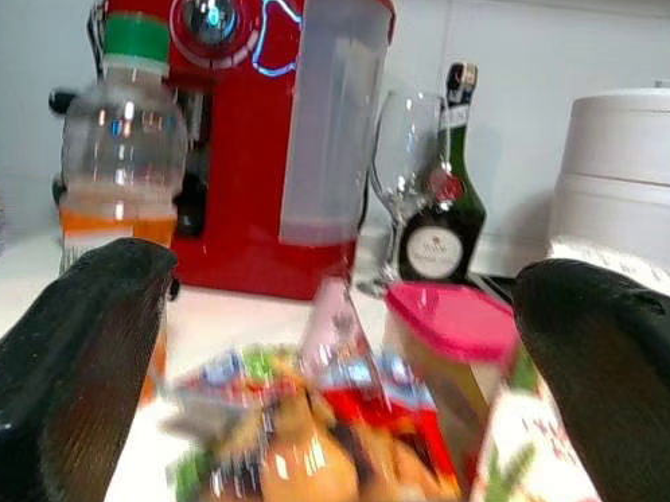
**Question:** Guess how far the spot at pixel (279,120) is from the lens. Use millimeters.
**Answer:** 459 millimeters

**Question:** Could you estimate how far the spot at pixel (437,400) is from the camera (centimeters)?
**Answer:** 23.3 centimeters

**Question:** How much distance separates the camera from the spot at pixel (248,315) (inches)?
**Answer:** 17.5 inches

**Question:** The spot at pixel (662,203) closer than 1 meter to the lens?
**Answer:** Yes

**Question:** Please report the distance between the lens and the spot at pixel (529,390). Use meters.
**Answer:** 0.185 meters

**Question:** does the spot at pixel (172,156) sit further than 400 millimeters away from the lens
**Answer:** No

